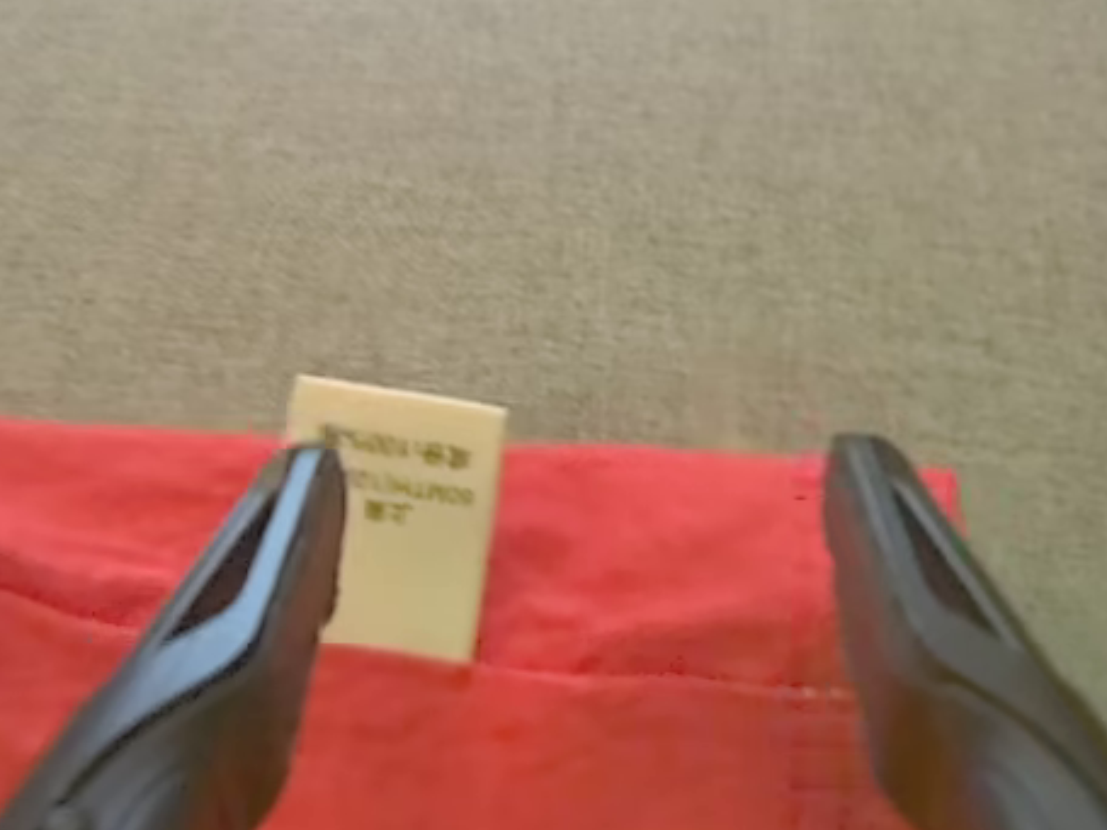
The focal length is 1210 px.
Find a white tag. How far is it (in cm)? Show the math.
Position in the image: (401, 503)
Opposite edges: (364, 646), (400, 391)
Size in pixels = sqrt((400 - 364)**2 + (646 - 391)**2) = 258 px
True size ~ 3.3 cm
Depth = focal length * true size / size in pixels = 1210 * 3.3 / 258 = 15.5 cm
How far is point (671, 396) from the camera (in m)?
0.186
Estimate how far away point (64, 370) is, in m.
0.194
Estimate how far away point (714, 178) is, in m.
0.217
